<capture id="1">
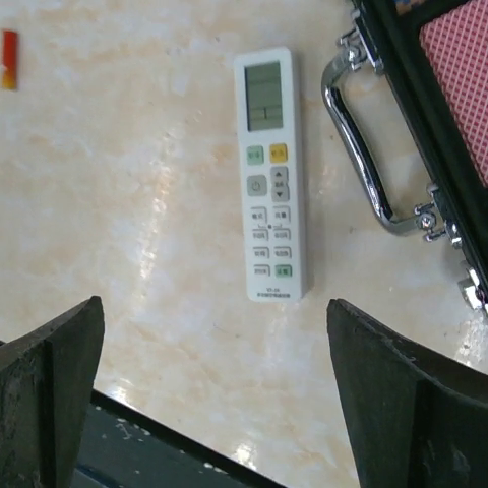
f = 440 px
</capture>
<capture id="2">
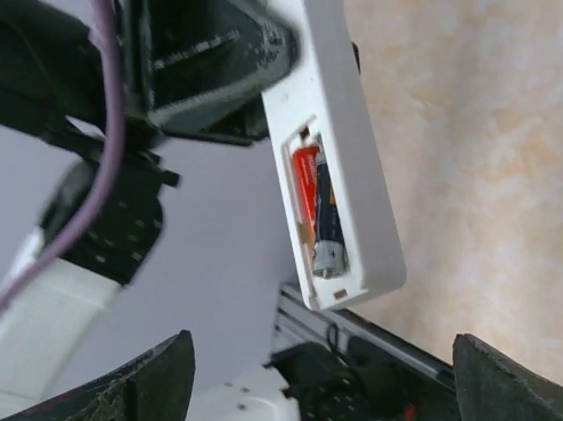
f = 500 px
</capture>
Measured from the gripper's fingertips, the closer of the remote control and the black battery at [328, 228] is the black battery.
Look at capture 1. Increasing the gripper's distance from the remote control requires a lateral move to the left.
